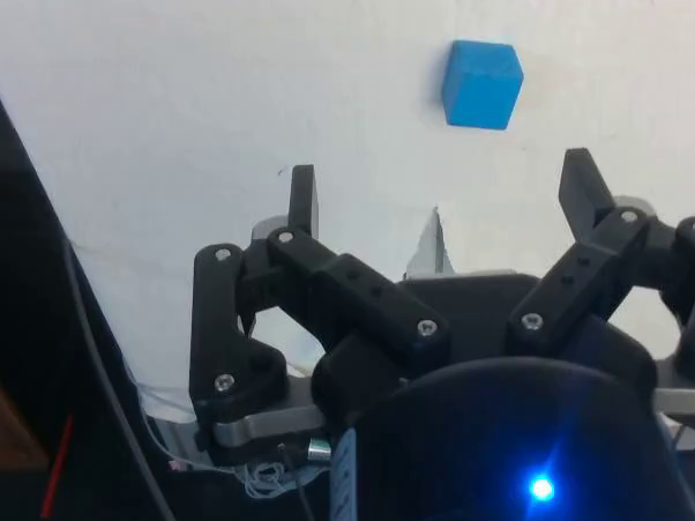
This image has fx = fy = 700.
Q1. What's the z-distance of the point at [679, 4] from the camera? Reply in plain English.
A1. The point at [679, 4] is at a depth of 55.0 cm.

Q2. Tell me the distance from the viewpoint to the point at [670, 24]. Reply in plain English.
A2. The image puts the point at [670, 24] at a depth of 56.2 cm.

Q3. Checking: how far is the point at [149, 155] from the point at [693, 139]? Reply in plain English.
A3. The segment joining the point at [149, 155] and the point at [693, 139] has a length of 49.5 cm.

Q4. From where the camera stands, is the point at [253, 41] or the point at [124, 190] closer? Reply in plain English.
A4. Of the point at [253, 41] and the point at [124, 190], nearest the camera position is the point at [253, 41].

